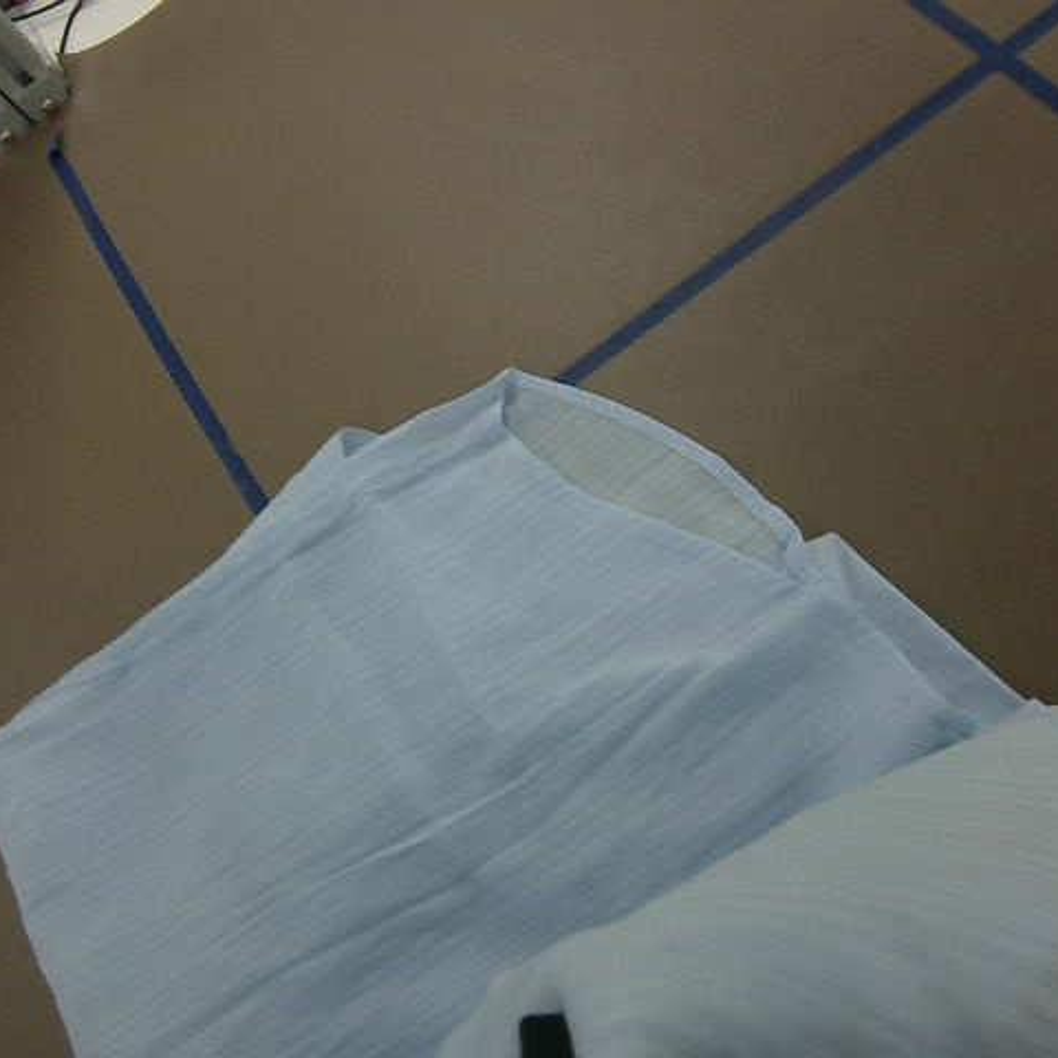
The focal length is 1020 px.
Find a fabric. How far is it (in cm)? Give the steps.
Position in the image: (519, 662)
Opposite edges: (34, 942), (784, 517)
Size in the image = sqrt((784 - 34)**2 + (942 - 517)**2) = 862 px
Physical size ~ 36.6 cm
Depth = focal length * physical size / size in the image = 1020 * 36.6 / 862 = 43.3 cm
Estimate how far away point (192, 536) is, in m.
0.50
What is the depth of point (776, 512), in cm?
40.9
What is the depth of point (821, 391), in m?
0.42
